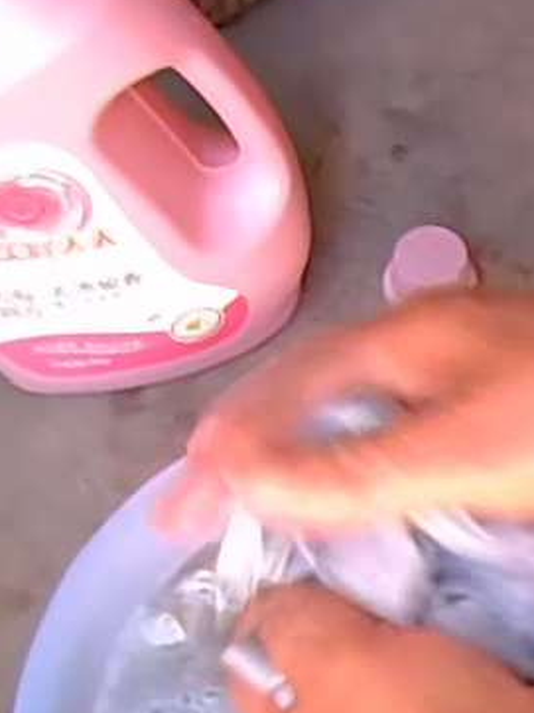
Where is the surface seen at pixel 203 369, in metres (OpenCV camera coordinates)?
(-0.040, 0.008, 0.749)

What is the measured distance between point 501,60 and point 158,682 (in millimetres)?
527

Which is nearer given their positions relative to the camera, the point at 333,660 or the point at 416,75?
the point at 333,660

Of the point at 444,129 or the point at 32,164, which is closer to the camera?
the point at 32,164

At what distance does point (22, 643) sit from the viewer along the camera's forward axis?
2.265 ft

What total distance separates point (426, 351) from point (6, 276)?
16.38 inches

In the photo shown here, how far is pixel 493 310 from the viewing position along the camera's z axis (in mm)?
283

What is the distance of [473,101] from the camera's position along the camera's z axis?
84.9cm

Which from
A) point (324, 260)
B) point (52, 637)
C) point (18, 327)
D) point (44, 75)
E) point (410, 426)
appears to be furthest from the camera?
point (324, 260)

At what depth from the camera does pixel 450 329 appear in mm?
283

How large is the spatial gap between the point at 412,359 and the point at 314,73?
61.7cm

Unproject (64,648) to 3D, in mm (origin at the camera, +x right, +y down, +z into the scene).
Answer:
(-104, 151, 611)

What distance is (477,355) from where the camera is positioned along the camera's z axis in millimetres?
275

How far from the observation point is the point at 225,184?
67.7 centimetres

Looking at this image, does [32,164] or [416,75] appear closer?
[32,164]

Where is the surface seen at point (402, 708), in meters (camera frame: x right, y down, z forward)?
(0.032, 0.082, 0.272)

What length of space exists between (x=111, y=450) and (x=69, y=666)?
0.172 meters

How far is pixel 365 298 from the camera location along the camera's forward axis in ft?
2.581

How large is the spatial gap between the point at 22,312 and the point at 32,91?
0.166 meters

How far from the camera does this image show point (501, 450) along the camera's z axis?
26.5 centimetres

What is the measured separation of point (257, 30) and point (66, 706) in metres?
0.526

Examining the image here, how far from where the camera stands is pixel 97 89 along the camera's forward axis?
559 mm

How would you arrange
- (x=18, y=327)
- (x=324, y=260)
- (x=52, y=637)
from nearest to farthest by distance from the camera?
(x=52, y=637) < (x=18, y=327) < (x=324, y=260)
